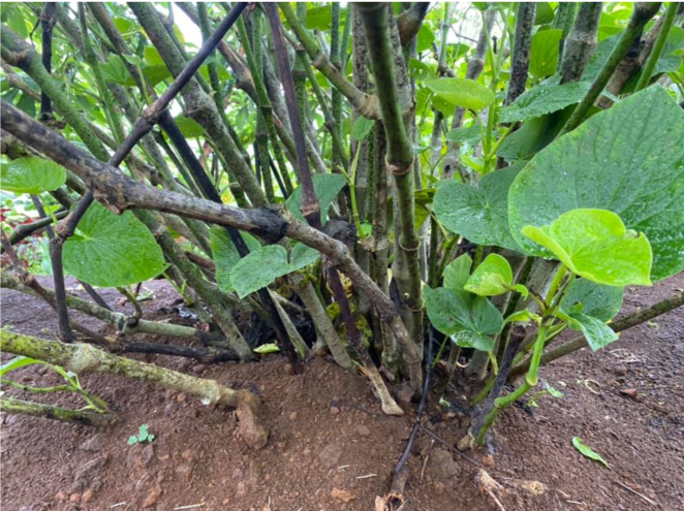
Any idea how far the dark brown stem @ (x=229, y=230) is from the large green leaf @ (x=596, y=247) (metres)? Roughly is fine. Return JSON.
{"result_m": 0.53}
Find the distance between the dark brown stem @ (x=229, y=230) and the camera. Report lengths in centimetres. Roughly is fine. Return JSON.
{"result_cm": 73}
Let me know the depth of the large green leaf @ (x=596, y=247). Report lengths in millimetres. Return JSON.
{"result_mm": 417}
